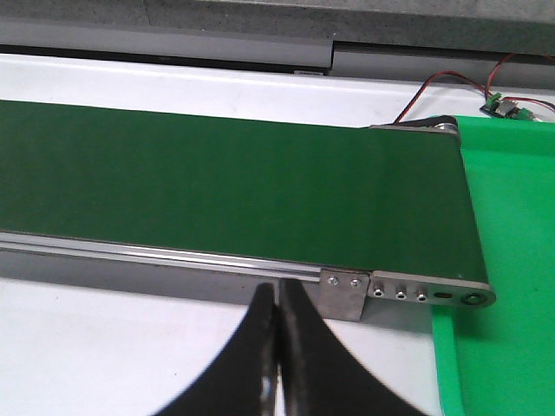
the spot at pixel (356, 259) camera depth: 29 centimetres
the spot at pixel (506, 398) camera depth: 30 centimetres
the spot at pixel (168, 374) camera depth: 31 centimetres
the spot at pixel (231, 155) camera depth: 36 centimetres
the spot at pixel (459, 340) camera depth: 32 centimetres
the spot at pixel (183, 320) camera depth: 34 centimetres
